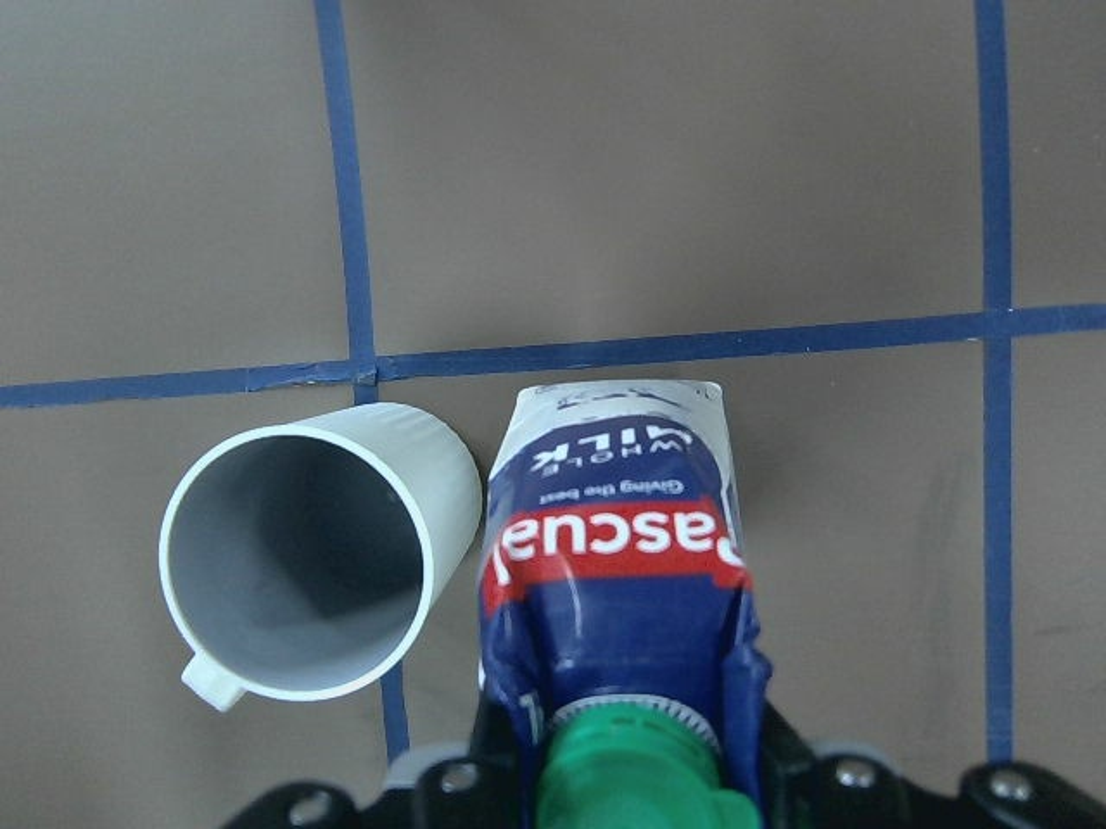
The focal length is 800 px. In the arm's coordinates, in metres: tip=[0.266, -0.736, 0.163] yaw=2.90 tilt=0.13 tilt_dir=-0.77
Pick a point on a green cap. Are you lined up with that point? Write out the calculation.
Green cap: at (628, 776)
Going straight down, the gripper lands at: (615, 703)
Offset right in the image ≈ 0.004 m
Offset up in the image ≈ 0.006 m, ignoring height (the point only appears below the landing spot because of the viewpoint)
Image right, in the arm's axes = (cos(yaw), sin(yaw)) = (cos(2.90), sin(2.90)) = (-0.971, 0.239)
Image up, in the arm's axes = (-sin(yaw), cos(yaw)) = (-0.239, -0.971)
Move = offset right × image right + offset up × image up = 0.004 × (-0.971, 0.239) + 0.006 × (-0.239, -0.971) = (-0.005, -0.005) m
New position = tip + move = (0.266, -0.736) + (-0.005, -0.005) = (0.261, -0.741) m
Length of the move = √((-0.005)² + (-0.005)²) = 0.007 m
Lined up (within 0.02 m)? 0.007 < 0.02, so yes
